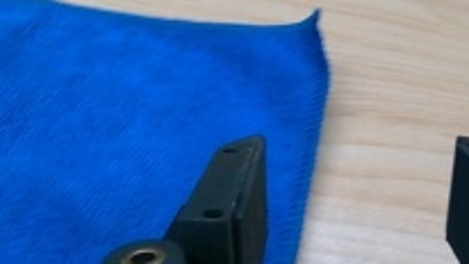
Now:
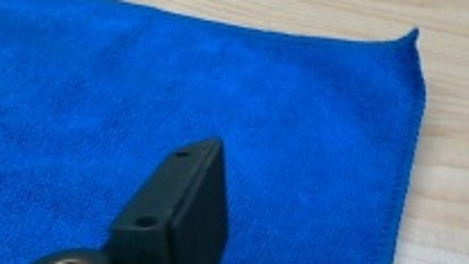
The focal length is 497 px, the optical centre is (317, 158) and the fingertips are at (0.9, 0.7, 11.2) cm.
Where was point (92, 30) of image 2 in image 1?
out of view
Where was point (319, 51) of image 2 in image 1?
[227, 37]
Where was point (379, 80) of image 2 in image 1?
[285, 63]
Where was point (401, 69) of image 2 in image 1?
[306, 51]
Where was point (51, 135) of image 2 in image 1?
out of view
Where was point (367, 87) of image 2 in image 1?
[274, 70]
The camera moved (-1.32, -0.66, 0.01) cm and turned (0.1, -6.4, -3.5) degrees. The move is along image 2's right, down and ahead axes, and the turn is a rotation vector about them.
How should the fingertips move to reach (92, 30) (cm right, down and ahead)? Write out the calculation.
Same point in image 1: out of view, so can't triangulate
Estimated depth ≈ 23.8 cm
Right of the camera = (x - centre x) · depth / focal length = (92 - 317) · 23.8 / 497 = -10.8 cm
Down from the camera = (y - centre y) · depth / focal length = (30 - 158) · 23.8 / 497 = -6.1 cm
Offset = (right, down, depth) - fingertips = (-10.8, -6.1, 23.8) - (0.9, 0.7, 11.2) = (-11.7, -6.8, 12.6) cm
Between the fingers? no
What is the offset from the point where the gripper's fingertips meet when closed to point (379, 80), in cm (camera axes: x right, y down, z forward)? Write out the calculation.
Same point in image 1: (285, 63)
Lens distortion: small
With the camera's turn undone = (285, 63) rotated by (-0.1, 6.4, 3.5) degrees = (346, 64)
Shift in x = 346 - 379 = -33 px
Pixels from centre = 346 - 317 = 29 px
Depth = (focal length · move right - pixels from centre · move ahead) / shift = (497 · (-1.32) - 29 · 0.01) / (-33) = (-656.04 - 0.29) / (-33) = -656.33 / (-33) = 19.9 cm
Right of the camera = (x - centre x) · depth / focal length = (379 - 317) · 19.9 / 497 = 2.5 cm
Down from the camera = (y - centre y) · depth / focal length = (80 - 158) · 19.9 / 497 = -3.1 cm
Offset = (right, down, depth) - fingertips = (2.5, -3.1, 19.9) - (0.9, 0.7, 11.2) = (1.6, -3.8, 8.7) cm
Between the fingers? no
